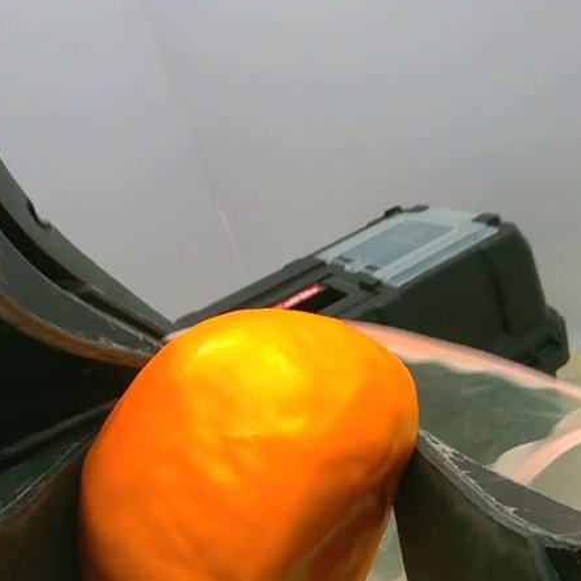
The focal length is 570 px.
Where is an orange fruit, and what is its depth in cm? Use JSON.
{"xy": [248, 455], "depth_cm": 9.1}
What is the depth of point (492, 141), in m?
0.59
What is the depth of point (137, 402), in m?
0.10
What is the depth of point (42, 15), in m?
0.74
